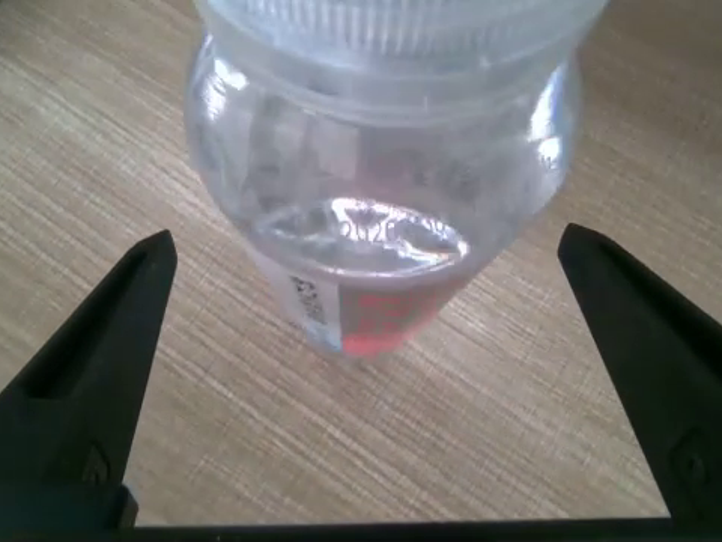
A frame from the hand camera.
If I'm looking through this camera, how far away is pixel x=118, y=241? The camera is 22 cm from pixel x=118, y=241.
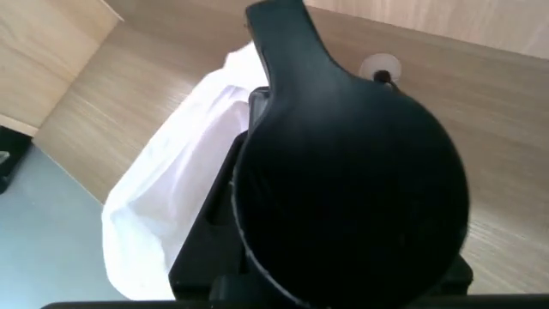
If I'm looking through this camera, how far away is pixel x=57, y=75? The camera is 58 cm from pixel x=57, y=75.
